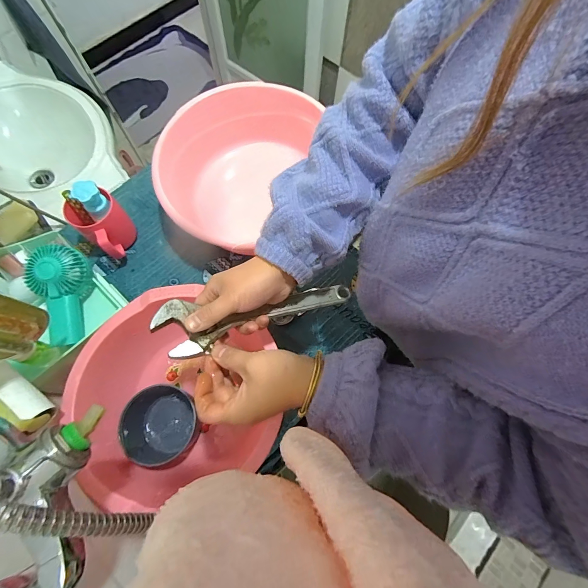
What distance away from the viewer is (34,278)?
41.1 cm

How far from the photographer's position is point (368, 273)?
33.1 centimetres

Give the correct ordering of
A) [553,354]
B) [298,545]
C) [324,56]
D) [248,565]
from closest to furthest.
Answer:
[248,565]
[298,545]
[553,354]
[324,56]

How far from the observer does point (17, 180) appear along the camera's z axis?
2.654ft

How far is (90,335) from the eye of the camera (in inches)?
17.28

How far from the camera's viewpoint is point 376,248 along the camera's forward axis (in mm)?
304

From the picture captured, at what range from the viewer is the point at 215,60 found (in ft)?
4.96

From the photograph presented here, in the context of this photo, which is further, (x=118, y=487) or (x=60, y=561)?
(x=118, y=487)

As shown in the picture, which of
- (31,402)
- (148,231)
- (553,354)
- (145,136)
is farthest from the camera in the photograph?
(145,136)

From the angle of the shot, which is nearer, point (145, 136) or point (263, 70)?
point (263, 70)

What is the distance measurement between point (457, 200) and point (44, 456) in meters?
0.36

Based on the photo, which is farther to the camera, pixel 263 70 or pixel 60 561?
pixel 263 70

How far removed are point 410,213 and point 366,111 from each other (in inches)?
4.32

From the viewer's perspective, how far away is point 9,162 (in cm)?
80.1

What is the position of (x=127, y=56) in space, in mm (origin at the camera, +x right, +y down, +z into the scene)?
(-999, -1425, 1839)

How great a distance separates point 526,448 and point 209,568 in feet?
0.79

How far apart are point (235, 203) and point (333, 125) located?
0.36 meters

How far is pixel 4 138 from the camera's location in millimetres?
785

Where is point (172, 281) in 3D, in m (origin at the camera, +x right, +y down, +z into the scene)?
(-0.232, -0.024, 0.586)

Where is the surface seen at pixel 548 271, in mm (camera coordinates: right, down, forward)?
(131, -12, 158)

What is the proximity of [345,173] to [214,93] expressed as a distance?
1.362 feet

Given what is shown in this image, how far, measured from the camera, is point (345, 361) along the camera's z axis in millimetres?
280

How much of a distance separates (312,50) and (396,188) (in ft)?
3.87
